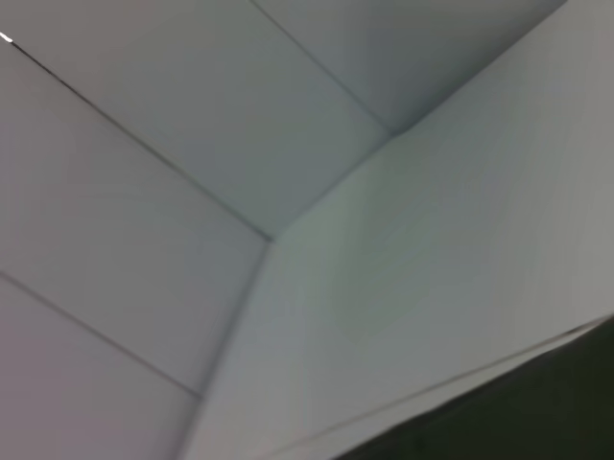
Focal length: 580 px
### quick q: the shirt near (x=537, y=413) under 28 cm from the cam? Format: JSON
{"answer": false}

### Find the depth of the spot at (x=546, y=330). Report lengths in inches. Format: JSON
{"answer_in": 17.1}

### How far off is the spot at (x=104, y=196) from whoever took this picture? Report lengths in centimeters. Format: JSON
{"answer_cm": 103.4}

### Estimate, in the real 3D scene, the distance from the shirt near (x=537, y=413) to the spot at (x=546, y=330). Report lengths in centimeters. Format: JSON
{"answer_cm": 6.9}

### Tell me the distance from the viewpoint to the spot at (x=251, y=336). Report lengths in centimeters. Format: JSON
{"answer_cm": 98.3}

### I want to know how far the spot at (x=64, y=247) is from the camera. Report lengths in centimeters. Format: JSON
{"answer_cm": 96.4}

